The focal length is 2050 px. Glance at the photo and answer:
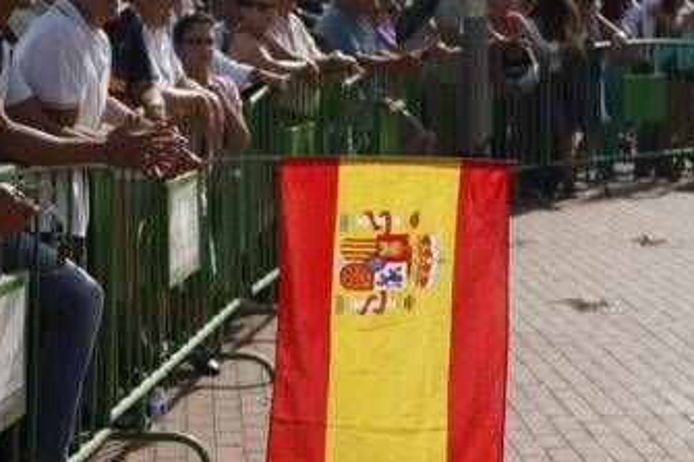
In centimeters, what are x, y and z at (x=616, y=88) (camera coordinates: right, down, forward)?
(241, -128, 1869)

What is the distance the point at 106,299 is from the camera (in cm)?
702

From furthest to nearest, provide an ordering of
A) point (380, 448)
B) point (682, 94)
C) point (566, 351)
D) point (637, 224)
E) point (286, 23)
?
point (682, 94) > point (637, 224) > point (286, 23) > point (566, 351) > point (380, 448)

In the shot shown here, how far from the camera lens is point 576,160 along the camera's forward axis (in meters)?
18.3

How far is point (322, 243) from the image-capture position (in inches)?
257

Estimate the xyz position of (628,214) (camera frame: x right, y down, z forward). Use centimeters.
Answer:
(228, -13, 1691)

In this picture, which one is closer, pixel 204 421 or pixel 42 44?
pixel 42 44

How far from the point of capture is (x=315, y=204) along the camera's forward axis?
6565 mm

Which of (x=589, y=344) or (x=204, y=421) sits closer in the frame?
(x=204, y=421)

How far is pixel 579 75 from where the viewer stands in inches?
714

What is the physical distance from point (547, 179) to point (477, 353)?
11779mm

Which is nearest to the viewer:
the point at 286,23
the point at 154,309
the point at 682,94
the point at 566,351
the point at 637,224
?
the point at 154,309

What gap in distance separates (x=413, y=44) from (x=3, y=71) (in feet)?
34.4

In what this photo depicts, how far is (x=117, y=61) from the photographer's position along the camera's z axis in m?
8.36

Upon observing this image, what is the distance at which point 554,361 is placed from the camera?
10.1m

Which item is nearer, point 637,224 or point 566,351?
point 566,351

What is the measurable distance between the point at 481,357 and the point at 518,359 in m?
3.67

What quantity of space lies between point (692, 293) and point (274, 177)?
127 inches

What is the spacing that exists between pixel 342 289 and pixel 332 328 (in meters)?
0.13

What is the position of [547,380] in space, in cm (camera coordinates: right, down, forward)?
(92, 69, 955)

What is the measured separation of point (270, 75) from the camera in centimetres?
1115

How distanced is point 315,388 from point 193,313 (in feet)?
7.91

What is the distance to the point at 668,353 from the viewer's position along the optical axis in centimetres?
1032
